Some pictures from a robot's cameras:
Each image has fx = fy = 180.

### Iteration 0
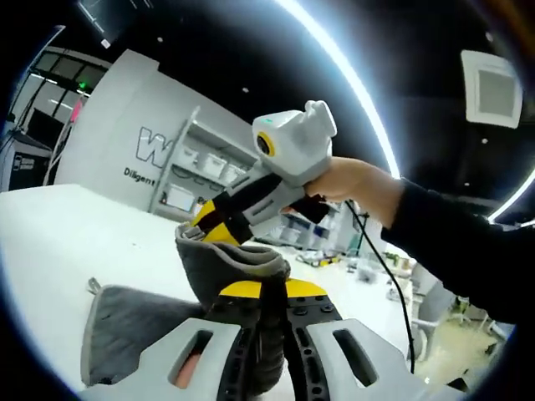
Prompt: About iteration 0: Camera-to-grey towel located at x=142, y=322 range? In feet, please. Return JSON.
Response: {"answer_ft": 0.4}

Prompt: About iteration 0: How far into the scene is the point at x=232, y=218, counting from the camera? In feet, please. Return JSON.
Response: {"answer_ft": 0.6}


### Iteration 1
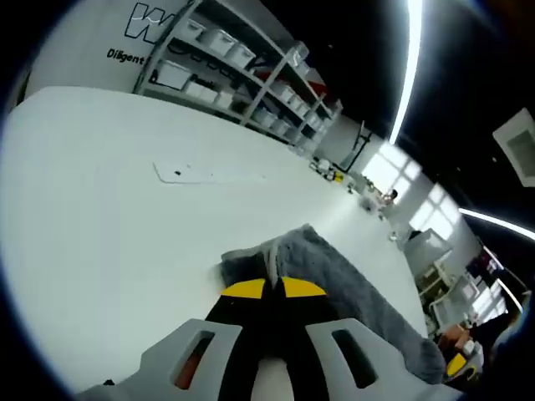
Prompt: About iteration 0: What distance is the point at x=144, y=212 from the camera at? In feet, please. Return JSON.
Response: {"answer_ft": 2.7}

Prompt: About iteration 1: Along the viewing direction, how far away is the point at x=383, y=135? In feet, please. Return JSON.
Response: {"answer_ft": 15.5}

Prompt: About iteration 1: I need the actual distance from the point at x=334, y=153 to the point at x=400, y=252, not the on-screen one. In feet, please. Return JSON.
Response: {"answer_ft": 17.4}

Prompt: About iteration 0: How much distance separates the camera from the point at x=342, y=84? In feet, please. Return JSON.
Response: {"answer_ft": 6.1}

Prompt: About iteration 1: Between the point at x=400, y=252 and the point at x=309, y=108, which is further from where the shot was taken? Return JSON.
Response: {"answer": "point at x=309, y=108"}

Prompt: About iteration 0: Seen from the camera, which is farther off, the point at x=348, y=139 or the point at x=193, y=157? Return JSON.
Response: {"answer": "point at x=348, y=139"}

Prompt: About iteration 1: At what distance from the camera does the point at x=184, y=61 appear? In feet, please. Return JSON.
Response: {"answer_ft": 5.1}

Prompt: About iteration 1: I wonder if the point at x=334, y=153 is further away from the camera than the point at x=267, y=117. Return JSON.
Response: {"answer": true}

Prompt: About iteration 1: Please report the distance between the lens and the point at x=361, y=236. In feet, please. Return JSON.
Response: {"answer_ft": 1.7}

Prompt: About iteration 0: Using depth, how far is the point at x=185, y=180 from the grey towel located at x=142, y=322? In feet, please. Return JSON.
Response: {"answer_ft": 8.9}

